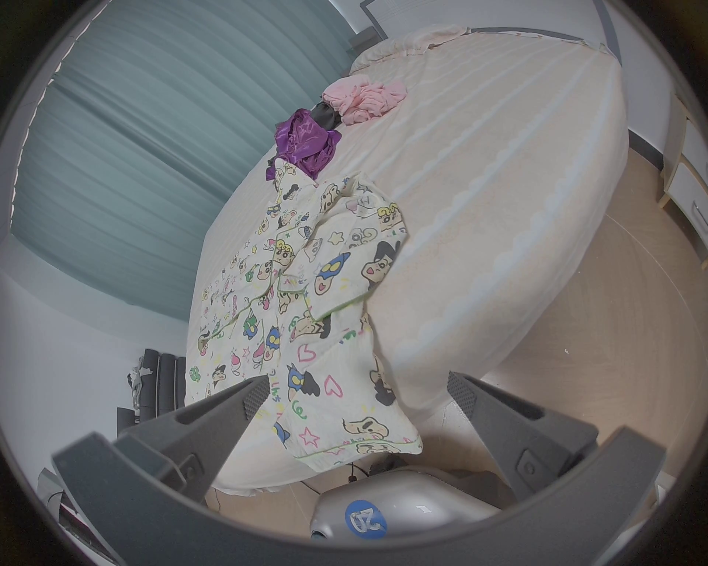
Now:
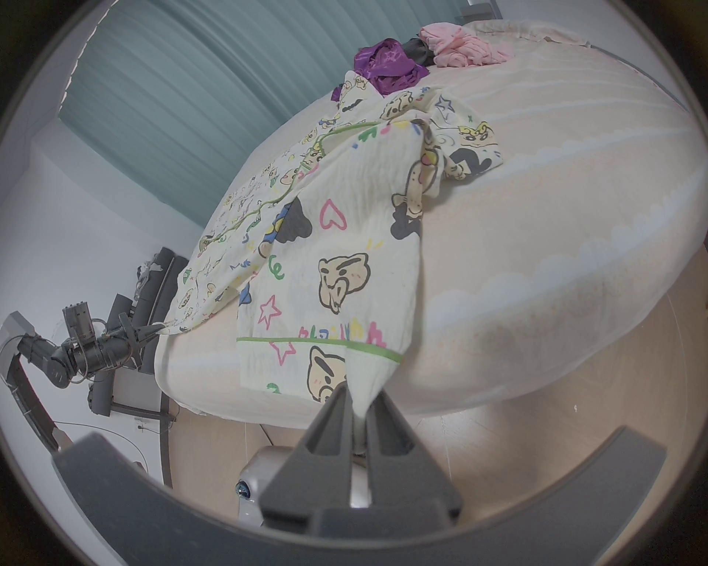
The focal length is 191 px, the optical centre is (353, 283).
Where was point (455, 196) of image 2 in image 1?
[388, 277]
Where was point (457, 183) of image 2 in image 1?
[386, 267]
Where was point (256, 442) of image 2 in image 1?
[308, 498]
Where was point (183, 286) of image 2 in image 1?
[195, 384]
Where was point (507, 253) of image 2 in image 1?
[425, 308]
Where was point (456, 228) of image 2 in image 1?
[393, 301]
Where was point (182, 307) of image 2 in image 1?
hidden
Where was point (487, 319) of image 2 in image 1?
[425, 347]
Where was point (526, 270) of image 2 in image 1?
[437, 314]
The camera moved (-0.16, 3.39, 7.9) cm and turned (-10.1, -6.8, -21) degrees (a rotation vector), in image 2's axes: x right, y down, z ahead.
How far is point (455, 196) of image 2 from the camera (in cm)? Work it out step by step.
In image 1: (388, 277)
Lens distortion: too large to triangulate
Estimated depth ≈ 10.6 cm
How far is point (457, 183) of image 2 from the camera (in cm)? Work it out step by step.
In image 1: (386, 267)
Lens distortion: too large to triangulate
Estimated depth ≈ 10.9 cm
